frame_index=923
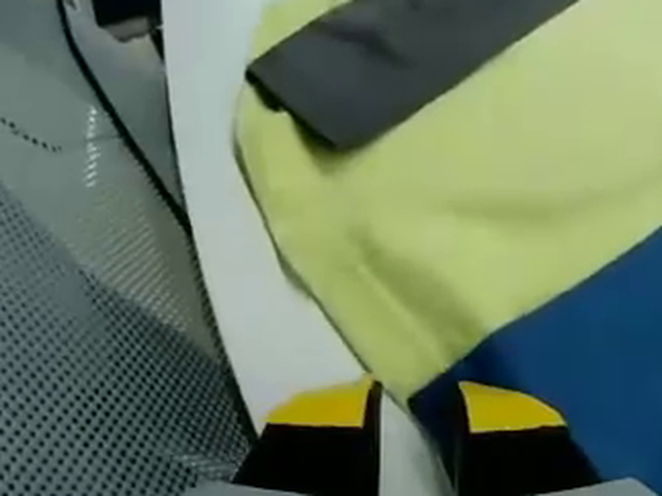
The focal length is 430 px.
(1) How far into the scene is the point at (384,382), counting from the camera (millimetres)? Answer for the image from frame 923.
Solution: 134 mm
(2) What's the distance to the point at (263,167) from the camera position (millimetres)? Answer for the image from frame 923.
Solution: 184 mm
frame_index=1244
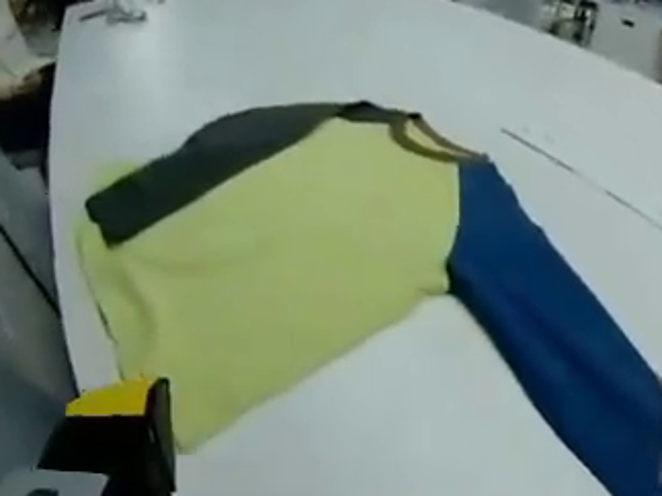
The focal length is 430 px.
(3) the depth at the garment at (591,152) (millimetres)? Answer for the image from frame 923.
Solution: 155 mm
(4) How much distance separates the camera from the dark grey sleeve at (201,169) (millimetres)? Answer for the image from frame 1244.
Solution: 466 mm
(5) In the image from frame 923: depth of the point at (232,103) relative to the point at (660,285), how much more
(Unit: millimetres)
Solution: 96 mm
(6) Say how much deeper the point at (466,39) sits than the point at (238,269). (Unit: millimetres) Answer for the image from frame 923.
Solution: 32 mm
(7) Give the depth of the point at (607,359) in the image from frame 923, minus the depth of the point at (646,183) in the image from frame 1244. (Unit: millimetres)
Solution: -338 mm
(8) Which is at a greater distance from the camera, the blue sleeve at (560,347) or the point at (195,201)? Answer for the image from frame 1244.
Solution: the point at (195,201)
